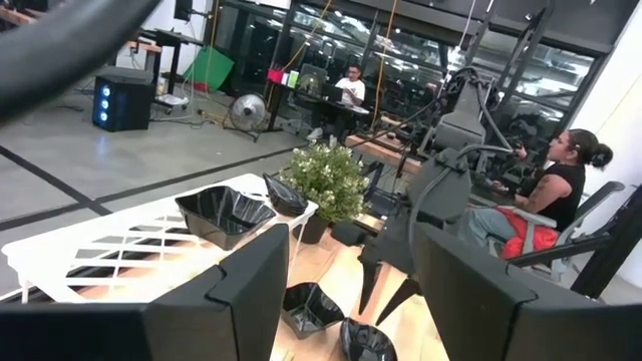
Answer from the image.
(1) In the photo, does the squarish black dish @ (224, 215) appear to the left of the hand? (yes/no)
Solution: yes
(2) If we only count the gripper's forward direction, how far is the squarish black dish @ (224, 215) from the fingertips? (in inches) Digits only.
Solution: 10.0
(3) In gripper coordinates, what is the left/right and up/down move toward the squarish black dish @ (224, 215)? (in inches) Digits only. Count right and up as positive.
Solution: -5.1, -4.4
